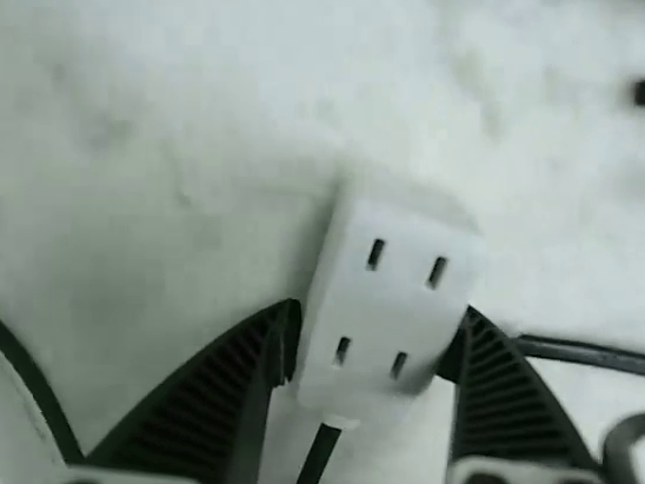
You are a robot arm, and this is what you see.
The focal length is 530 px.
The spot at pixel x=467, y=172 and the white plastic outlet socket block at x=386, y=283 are 3.0 cm apart.
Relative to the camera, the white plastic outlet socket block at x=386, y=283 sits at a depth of 11.2 cm.
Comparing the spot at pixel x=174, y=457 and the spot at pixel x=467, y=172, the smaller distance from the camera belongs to the spot at pixel x=174, y=457.
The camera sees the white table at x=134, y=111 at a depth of 11.9 cm.
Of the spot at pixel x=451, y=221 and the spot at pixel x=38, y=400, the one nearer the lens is the spot at pixel x=451, y=221.
